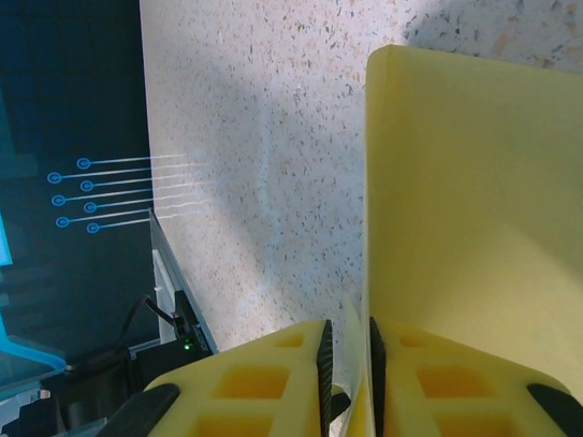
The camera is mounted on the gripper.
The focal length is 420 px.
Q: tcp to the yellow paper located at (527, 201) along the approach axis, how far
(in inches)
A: 1 inch.
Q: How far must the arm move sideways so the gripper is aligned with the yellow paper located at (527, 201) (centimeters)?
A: Right: 5 centimeters.
